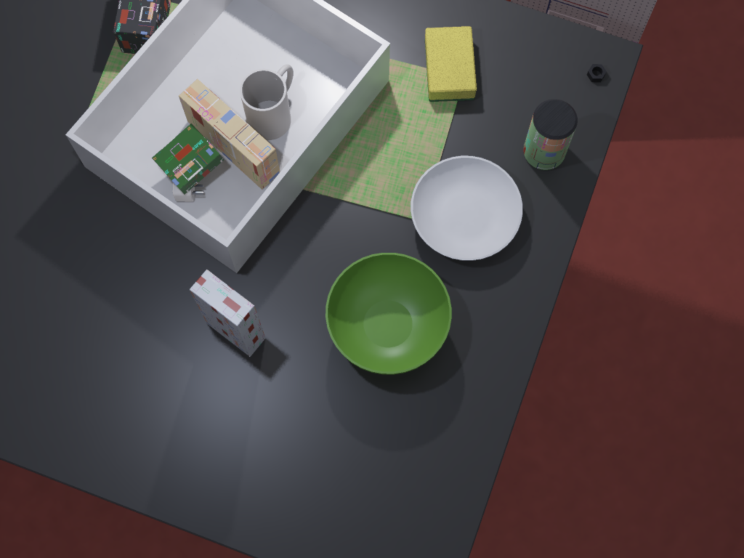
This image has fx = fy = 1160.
[INFO] measured depth of the bowl at column 388, row 313: 1.75 metres
[INFO] sensor-to-box at column 187, row 158 distance: 1.75 metres
[INFO] 3D distance between the bowl at column 388, row 313 and the box at column 187, row 158: 0.38 metres
[INFO] distance camera to the spot at column 184, row 78: 1.87 metres
